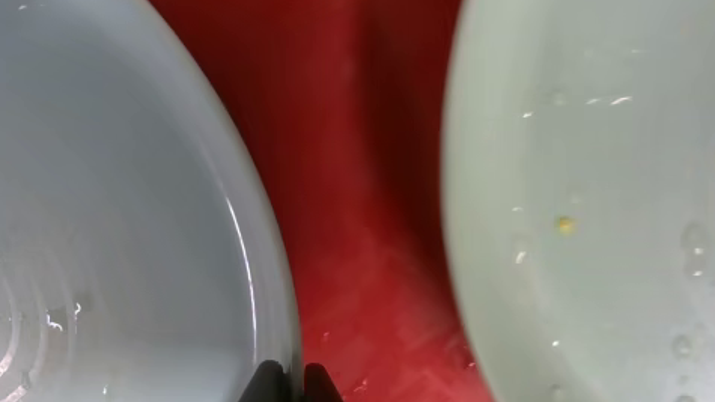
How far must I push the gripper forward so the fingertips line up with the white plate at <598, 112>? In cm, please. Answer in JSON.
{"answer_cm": 1.2}

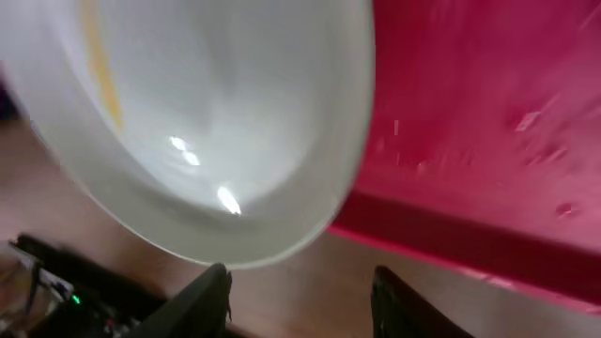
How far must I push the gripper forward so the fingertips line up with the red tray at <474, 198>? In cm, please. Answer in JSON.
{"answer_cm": 2.8}

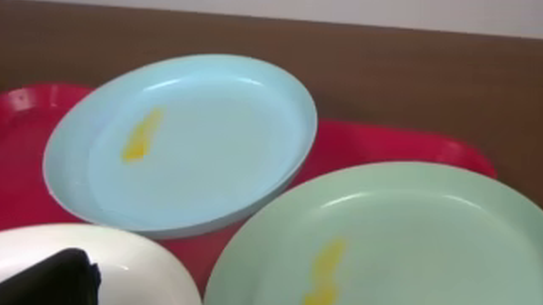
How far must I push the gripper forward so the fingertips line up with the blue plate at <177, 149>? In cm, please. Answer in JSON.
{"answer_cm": 27.0}

